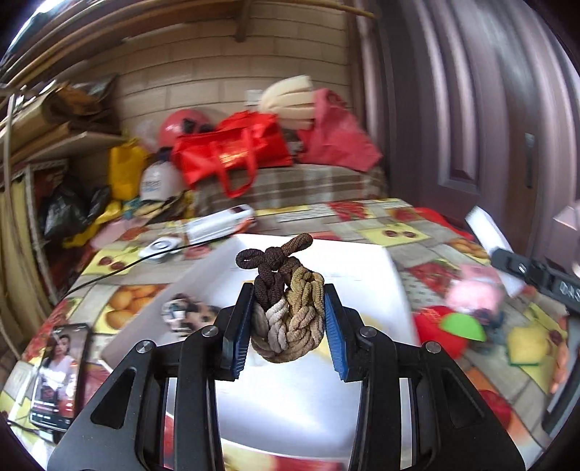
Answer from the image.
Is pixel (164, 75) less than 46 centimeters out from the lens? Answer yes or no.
no
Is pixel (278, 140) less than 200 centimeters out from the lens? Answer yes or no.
yes
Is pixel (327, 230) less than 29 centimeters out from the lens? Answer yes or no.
no
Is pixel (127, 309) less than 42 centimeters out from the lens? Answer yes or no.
yes
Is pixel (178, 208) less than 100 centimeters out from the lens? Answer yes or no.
yes
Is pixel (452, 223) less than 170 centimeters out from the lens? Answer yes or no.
yes
